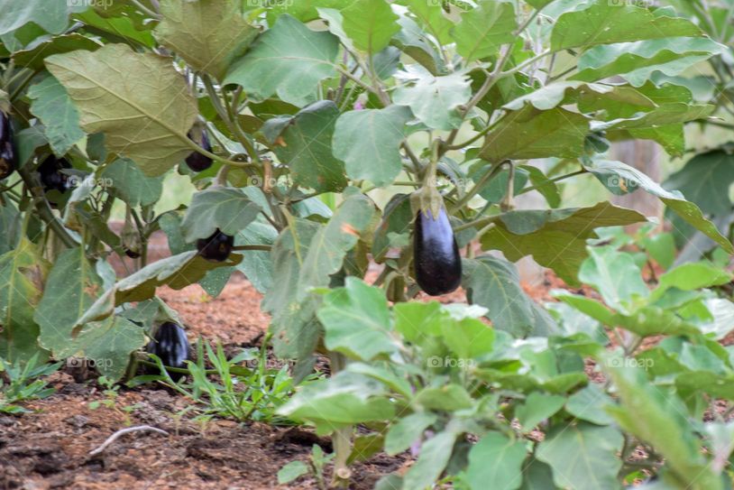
Question: is the green leaf seen at (310, 272) behind the large green leaf seen at (555, 234) depth-wise
Answer: no

Question: Distance of the small twig on soil seen at (125, 432) from the lens?
Answer: 1.93 m

Question: Let me know the depth of the broad leaf seen at (130, 102).
Answer: 1.84 m

